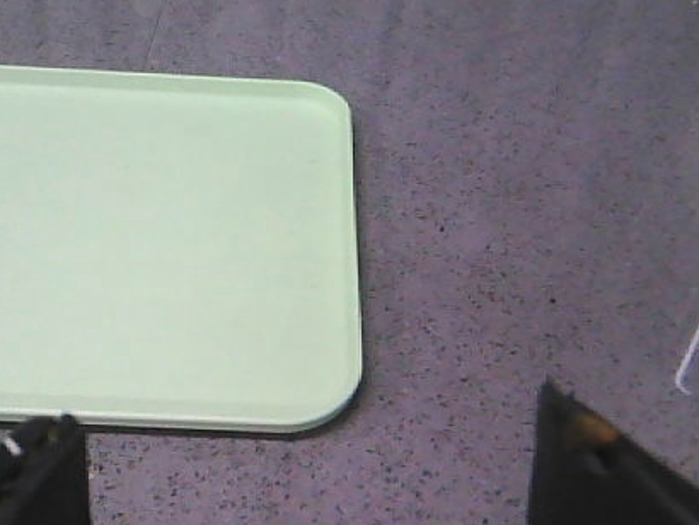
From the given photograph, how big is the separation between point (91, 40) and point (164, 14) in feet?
0.208

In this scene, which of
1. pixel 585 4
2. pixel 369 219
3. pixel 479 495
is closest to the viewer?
pixel 479 495

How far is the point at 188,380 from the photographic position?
0.361m

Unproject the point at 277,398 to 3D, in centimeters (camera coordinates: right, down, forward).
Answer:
(-3.1, 5.8, 35.9)

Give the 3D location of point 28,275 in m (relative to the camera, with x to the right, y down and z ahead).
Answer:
(-0.155, 0.006, 0.398)

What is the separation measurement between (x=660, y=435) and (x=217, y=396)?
18.7 cm

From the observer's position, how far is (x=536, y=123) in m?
0.537

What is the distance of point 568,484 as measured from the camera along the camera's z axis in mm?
104

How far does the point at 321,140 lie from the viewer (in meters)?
0.501

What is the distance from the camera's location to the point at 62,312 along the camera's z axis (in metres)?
0.383

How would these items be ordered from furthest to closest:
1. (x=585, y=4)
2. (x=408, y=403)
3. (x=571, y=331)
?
(x=585, y=4) > (x=571, y=331) > (x=408, y=403)

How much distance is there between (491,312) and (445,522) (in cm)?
11.7

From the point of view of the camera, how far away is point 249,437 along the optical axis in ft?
1.133

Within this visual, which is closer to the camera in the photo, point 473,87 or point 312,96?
point 312,96

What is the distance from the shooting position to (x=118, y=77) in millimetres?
520

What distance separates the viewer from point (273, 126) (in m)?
0.507

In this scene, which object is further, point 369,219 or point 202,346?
point 369,219

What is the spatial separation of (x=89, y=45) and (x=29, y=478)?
52.5cm

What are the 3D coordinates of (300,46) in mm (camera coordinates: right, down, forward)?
(-34, -152, 587)

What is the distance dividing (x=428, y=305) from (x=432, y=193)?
8.9 centimetres

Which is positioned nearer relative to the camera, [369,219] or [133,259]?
[133,259]

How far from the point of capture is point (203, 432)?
345 millimetres
